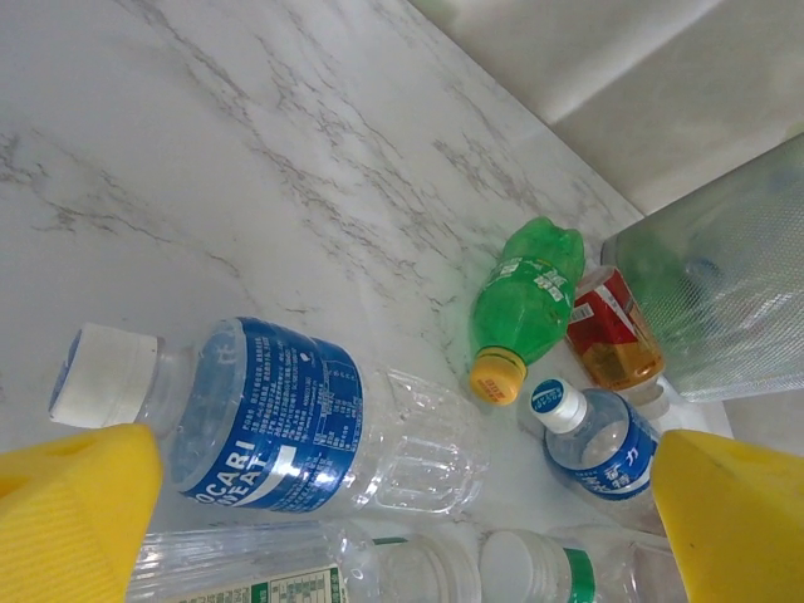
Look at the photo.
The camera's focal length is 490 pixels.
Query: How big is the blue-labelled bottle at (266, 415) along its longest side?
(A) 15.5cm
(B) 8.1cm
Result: (A) 15.5cm
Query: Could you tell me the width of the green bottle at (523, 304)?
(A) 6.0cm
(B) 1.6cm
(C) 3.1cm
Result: (A) 6.0cm
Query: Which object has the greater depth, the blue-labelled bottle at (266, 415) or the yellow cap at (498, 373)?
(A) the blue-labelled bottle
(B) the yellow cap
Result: (B) the yellow cap
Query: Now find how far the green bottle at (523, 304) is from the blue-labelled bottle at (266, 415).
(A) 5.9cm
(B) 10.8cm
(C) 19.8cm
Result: (C) 19.8cm
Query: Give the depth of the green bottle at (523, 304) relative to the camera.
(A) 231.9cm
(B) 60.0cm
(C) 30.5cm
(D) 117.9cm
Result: (C) 30.5cm
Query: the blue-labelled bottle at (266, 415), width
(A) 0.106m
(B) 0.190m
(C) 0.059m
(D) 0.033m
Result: (C) 0.059m
